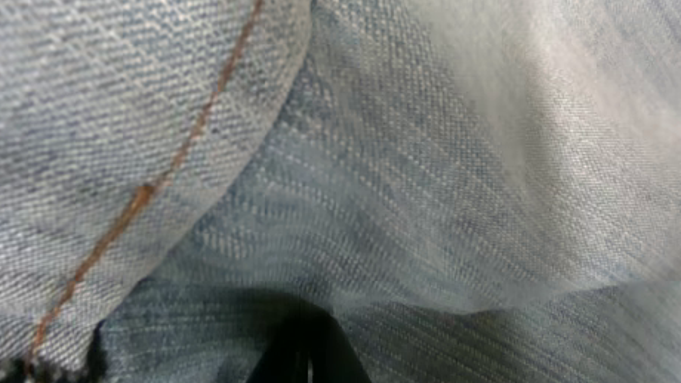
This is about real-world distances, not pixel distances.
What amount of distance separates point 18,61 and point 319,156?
5.1 centimetres

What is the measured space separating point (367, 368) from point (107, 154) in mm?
74

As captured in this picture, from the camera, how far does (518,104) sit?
103 millimetres

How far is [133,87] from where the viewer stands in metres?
0.074

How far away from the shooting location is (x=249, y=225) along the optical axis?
3.54 inches

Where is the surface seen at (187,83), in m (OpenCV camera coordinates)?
(-0.025, -0.018, 0.077)

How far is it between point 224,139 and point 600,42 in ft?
0.276

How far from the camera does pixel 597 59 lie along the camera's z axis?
10.7 centimetres

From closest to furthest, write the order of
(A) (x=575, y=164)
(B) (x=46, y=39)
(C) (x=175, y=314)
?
(B) (x=46, y=39) → (C) (x=175, y=314) → (A) (x=575, y=164)

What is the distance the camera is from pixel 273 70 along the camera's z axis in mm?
82

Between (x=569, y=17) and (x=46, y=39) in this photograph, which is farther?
(x=569, y=17)

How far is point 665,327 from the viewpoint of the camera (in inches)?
5.93

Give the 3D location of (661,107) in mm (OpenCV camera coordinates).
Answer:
(78, -21, 120)

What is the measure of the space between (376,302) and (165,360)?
0.046 metres

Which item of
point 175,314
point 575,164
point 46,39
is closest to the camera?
point 46,39

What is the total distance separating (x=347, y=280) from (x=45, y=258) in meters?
0.057

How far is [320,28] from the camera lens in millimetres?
83

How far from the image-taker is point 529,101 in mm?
103

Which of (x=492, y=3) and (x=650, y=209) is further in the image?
(x=650, y=209)

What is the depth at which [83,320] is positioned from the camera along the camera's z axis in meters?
0.085

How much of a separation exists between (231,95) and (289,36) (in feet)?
0.047

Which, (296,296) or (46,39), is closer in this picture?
(46,39)

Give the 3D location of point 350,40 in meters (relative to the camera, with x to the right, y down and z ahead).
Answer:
(0.002, -0.027, 0.086)
